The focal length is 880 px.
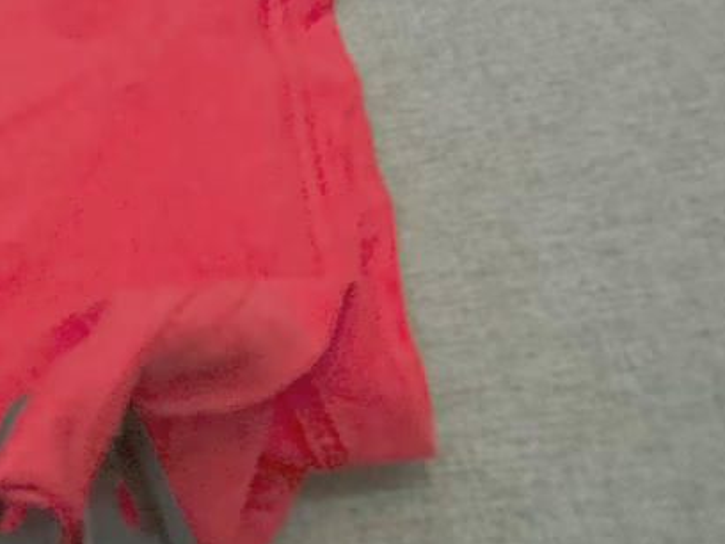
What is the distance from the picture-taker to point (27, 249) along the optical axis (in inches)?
6.75

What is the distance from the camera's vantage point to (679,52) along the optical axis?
8.15 inches

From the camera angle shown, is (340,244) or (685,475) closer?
(685,475)

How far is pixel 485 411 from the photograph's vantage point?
15.2 cm

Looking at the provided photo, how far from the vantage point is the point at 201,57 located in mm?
207

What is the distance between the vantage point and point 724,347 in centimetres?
15.8

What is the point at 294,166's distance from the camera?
0.592 ft

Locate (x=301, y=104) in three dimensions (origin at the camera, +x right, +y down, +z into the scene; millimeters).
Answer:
(-13, -36, 194)

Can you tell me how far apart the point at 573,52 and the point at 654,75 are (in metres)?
0.017

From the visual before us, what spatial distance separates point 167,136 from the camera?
0.191 metres

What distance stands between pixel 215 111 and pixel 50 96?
0.047 m

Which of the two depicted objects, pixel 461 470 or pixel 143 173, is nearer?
pixel 461 470

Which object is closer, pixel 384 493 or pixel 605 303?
pixel 384 493

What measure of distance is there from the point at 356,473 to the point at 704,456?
50 millimetres

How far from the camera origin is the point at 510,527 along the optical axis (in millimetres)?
139

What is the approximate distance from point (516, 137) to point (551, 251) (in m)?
0.031

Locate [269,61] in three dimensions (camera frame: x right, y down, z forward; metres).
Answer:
(-0.021, -0.047, 0.204)

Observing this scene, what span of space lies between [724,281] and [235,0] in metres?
0.124

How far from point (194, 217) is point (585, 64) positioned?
88 millimetres

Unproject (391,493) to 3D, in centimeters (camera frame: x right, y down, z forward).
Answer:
(0.5, 3.5, 14.3)

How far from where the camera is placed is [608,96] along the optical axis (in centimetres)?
19.9
